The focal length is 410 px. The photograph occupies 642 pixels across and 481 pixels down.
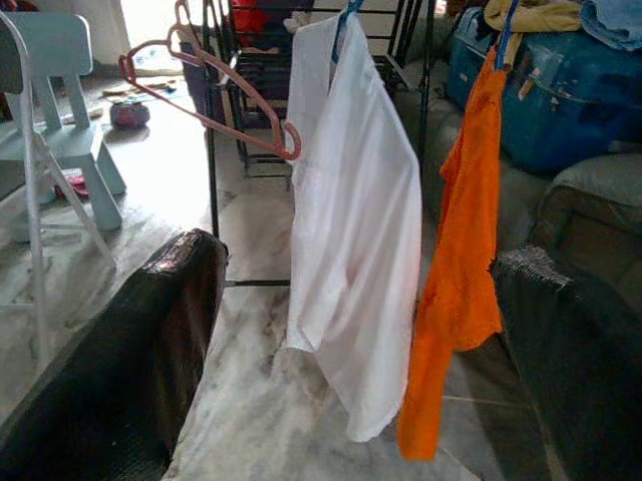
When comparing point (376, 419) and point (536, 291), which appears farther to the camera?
point (376, 419)

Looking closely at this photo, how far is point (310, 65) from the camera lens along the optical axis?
20.83 inches

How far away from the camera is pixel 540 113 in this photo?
30.87 inches

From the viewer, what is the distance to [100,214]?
129.0 cm

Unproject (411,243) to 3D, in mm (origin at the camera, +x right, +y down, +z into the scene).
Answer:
(99, 7, 442)

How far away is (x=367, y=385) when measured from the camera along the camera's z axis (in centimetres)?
53.1

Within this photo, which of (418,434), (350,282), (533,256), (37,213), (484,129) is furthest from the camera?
(37,213)

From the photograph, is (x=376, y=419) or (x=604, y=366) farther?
(x=376, y=419)

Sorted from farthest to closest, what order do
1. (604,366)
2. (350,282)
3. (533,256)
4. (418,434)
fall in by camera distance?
1. (418,434)
2. (350,282)
3. (533,256)
4. (604,366)

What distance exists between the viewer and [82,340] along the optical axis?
6.0 cm

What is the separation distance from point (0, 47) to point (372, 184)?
818mm

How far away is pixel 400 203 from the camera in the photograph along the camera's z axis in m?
0.429

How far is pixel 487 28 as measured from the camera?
95.4 centimetres

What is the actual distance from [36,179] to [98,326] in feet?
3.198

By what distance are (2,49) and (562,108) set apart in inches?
42.21

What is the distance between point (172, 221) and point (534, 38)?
1.146 metres

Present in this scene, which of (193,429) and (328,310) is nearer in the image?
(328,310)

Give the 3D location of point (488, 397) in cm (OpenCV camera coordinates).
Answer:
(37.1, 35.8, 89.9)

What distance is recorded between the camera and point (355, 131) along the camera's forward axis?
449 mm

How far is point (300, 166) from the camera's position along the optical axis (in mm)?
539

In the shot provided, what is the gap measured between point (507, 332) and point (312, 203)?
1.495ft

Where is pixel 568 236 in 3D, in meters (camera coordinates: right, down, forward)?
(0.442, 0.000, 0.721)
